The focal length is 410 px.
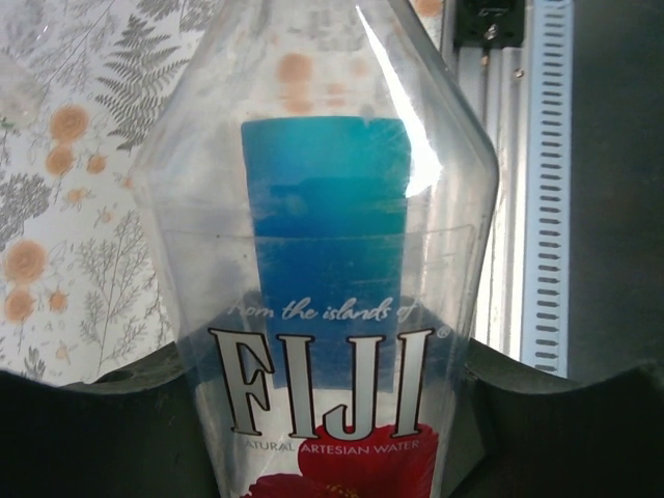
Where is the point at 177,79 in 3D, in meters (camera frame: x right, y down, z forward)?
(-0.155, -0.176, 0.417)

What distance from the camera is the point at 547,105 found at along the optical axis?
1.310 feet

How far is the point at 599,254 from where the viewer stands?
370mm

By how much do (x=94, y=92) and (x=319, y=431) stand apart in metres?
0.47

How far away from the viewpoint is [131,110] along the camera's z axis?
0.42m

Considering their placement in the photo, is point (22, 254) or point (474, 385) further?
point (22, 254)

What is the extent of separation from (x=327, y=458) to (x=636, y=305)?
0.40 meters

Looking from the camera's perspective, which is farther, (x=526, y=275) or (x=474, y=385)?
(x=526, y=275)

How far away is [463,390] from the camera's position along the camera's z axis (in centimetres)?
7.3

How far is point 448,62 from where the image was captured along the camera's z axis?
41.3 cm

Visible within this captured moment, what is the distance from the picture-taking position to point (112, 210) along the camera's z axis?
1.302 feet

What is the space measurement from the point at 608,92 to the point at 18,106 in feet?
1.98

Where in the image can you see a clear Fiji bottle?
[322,311]

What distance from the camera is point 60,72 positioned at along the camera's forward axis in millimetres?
428

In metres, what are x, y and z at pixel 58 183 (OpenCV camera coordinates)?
(-0.271, -0.067, 0.405)

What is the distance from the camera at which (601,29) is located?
41.2cm

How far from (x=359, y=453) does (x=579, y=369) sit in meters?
0.36

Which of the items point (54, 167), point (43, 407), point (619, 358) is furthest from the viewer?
point (54, 167)
